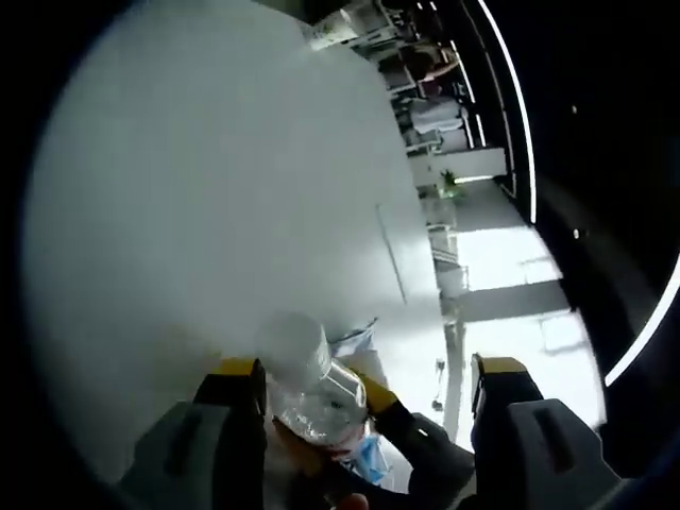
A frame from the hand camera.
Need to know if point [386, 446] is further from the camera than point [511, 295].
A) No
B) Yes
A
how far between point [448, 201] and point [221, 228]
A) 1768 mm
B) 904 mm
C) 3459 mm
C
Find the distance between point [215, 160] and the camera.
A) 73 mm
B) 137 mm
B
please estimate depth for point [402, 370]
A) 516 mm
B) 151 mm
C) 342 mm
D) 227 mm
A
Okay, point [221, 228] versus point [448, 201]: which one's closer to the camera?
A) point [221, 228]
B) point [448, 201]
A
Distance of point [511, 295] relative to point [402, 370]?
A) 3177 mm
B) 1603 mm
A
